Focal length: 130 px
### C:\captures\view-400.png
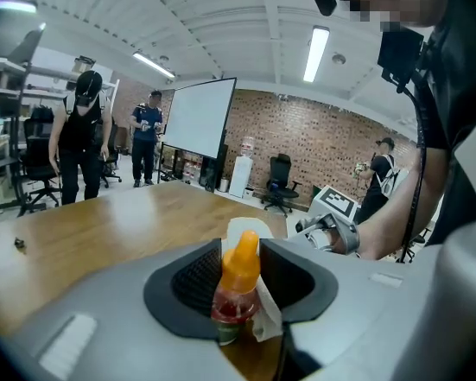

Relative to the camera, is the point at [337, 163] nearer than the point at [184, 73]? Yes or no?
Yes

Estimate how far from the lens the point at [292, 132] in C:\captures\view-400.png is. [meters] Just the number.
2.54

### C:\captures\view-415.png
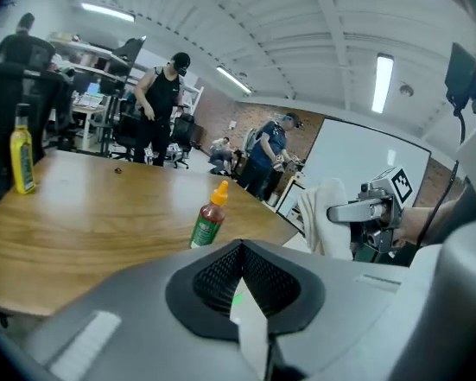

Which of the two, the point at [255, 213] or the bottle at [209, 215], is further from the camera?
point at [255, 213]

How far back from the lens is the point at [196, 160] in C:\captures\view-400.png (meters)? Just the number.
2.83

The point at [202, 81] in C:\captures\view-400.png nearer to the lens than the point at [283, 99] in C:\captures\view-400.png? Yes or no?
No

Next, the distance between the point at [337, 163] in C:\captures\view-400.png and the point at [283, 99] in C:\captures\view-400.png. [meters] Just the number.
1.90

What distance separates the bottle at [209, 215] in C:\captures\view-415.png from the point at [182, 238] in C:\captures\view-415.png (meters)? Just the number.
0.12

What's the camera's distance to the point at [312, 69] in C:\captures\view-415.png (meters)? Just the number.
1.65

